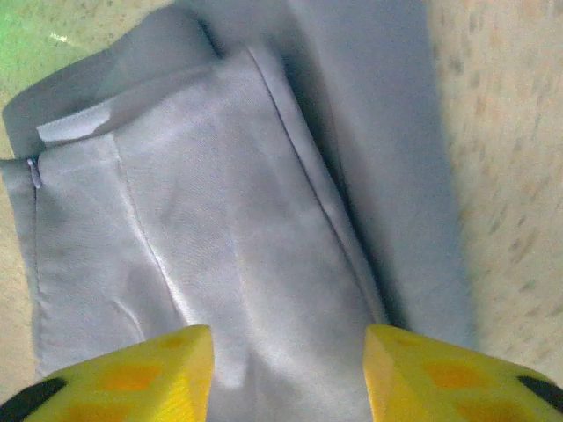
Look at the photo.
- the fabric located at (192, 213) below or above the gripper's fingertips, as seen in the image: Above.
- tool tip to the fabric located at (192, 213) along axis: 0.056 m.
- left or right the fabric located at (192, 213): Left.
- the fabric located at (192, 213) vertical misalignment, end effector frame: Up: 0.011 m.
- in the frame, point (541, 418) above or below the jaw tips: Below.
